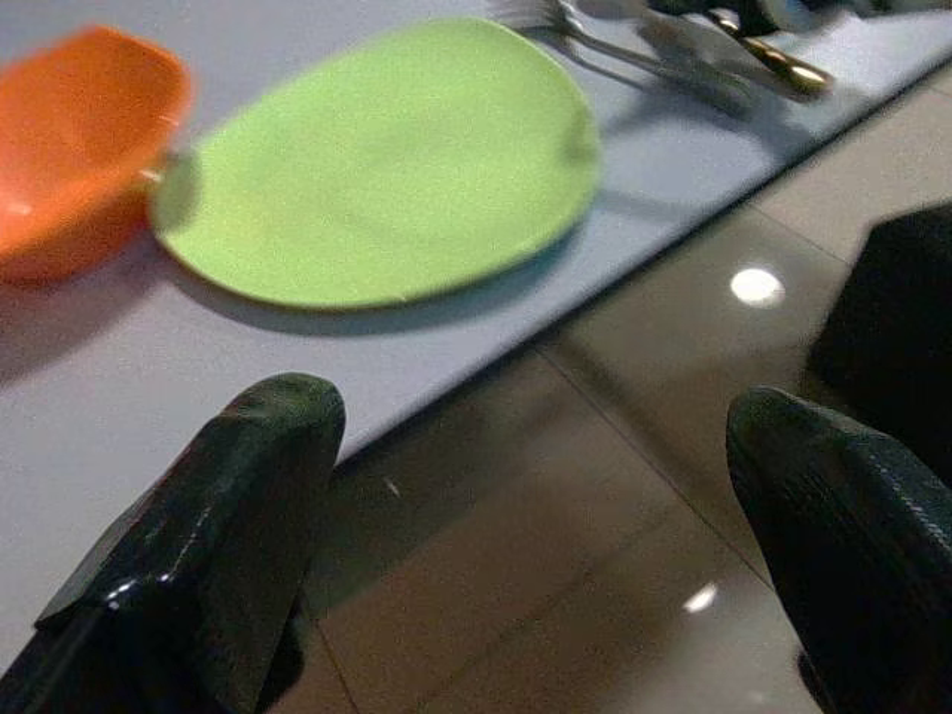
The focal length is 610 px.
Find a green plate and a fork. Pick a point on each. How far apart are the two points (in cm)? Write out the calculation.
Green plate: pixel (424, 159), depth ≈ 31.1 cm
Fork: pixel (711, 85), depth ≈ 30.7 cm
Gap in the image plane ≈ 15.1 cm
Depth gap = 31.1 - 30.7 = 0.4 cm
Distance = √(gap in the image plane² + depth gap²) = √(15.1² + 0.4²) = 15.1 cm
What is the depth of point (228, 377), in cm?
24.4
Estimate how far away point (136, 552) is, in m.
0.058
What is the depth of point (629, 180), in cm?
27.8
